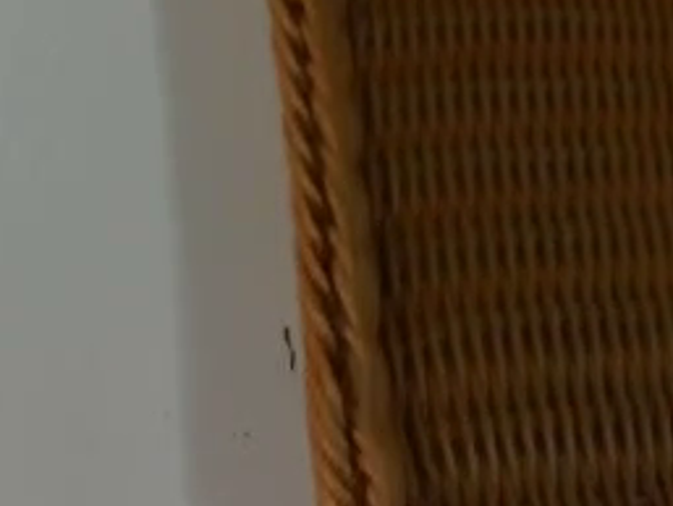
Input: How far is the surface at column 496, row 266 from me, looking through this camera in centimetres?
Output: 44.4 cm
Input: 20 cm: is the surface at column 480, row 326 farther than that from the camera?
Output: yes
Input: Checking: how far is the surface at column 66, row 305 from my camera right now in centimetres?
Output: 43.9 cm
